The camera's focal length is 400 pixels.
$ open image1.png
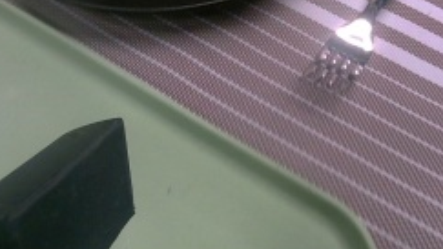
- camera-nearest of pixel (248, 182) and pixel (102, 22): pixel (248, 182)
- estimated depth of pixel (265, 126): 0.189m
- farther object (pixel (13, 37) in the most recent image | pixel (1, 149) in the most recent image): pixel (13, 37) in the most recent image
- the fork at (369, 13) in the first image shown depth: 0.215m
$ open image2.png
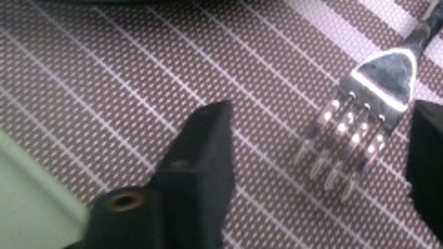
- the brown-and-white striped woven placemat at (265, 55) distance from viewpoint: 0.135m
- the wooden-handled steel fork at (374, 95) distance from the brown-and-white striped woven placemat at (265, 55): 0.040m
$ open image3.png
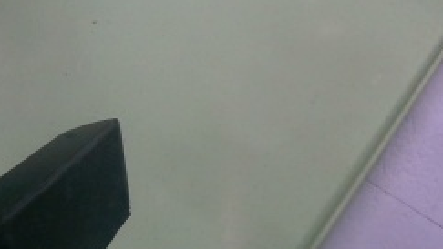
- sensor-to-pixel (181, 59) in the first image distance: 0.210m
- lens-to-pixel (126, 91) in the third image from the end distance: 0.195m
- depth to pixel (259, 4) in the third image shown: 0.251m
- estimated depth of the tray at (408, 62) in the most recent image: 0.208m
